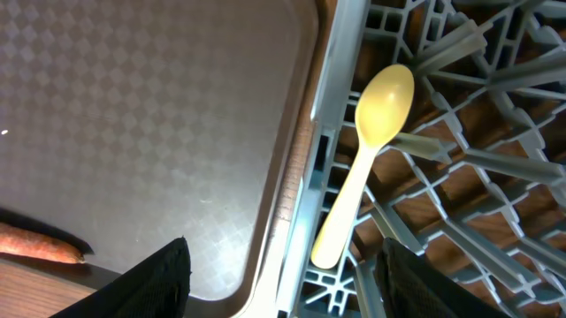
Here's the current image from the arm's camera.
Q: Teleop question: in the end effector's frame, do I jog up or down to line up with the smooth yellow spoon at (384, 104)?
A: It's up.
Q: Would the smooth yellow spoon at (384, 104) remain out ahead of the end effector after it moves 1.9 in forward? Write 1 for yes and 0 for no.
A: 1
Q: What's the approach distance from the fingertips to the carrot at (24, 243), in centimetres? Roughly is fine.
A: That'd be 13 cm.
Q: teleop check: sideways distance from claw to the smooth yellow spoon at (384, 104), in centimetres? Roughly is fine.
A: 6 cm right or so.
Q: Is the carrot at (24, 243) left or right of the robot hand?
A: It's left for the carrot at (24, 243).
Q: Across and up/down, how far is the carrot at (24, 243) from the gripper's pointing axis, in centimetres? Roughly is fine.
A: The gripper should go 23 cm left and 11 cm down.
